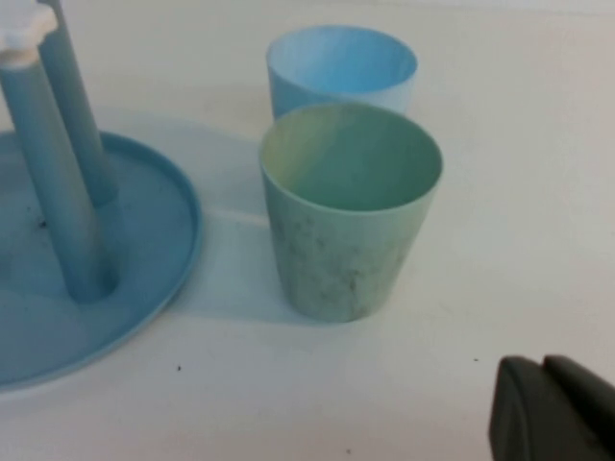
### How far away does point [518, 198] sit from the point where this was shot?
367 mm

### If I'm looking through this camera, how far away is point [27, 299]?
288 mm

### Judging from the image, how far is point [240, 149] from point [114, 378]?
181 mm

### Estimate the camera's range to point [495, 441].
117 mm

### Between point [114, 378] and point [240, 149], which is further from where the shot was taken?
point [240, 149]

### Tell me the distance between the camera and point [195, 373].
268 mm

### If I'm looking through this camera, how far away is point [293, 187]?
289 mm

### Let me check the distance from point [518, 198] to point [195, 373].
226 mm

